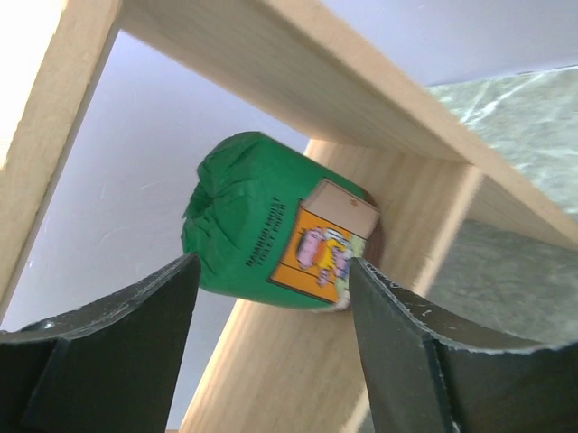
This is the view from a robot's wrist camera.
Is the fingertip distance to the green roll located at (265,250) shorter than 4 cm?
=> No
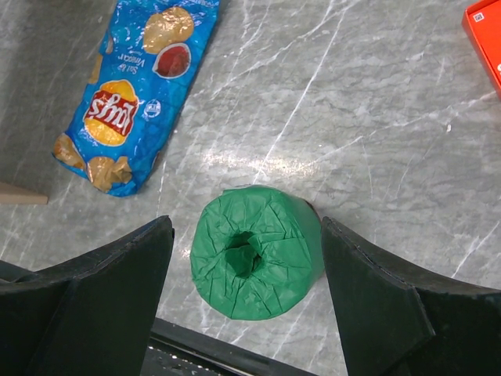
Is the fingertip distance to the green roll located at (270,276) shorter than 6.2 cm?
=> No
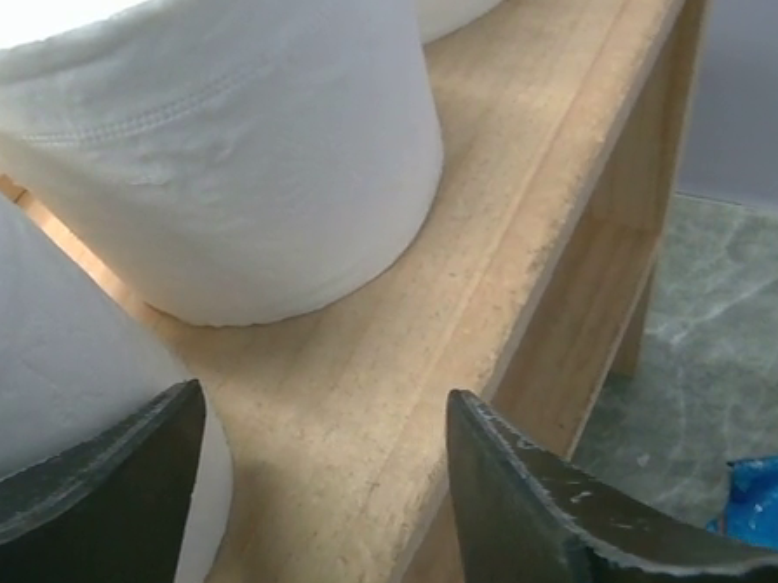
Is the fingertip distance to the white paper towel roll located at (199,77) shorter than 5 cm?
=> No
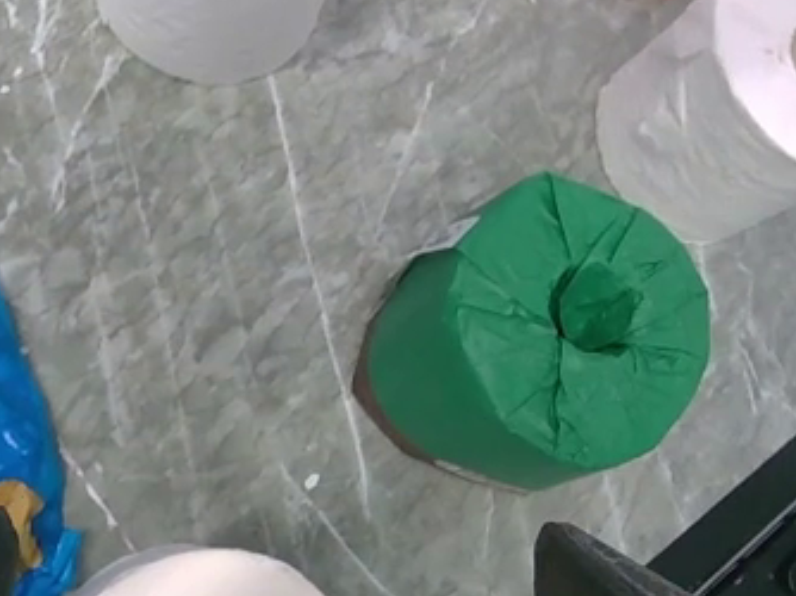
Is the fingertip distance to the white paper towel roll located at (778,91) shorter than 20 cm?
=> No
